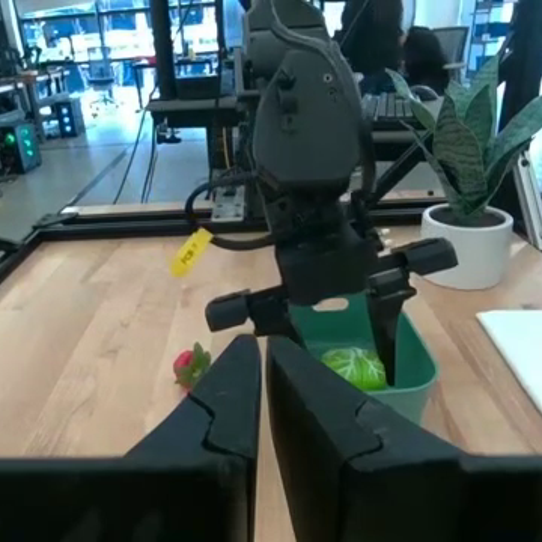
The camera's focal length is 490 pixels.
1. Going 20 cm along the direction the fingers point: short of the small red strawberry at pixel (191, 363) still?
yes
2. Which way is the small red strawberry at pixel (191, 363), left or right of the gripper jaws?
Left, no doubt.
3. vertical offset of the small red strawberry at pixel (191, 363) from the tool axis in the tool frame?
It's 16.1 cm down.
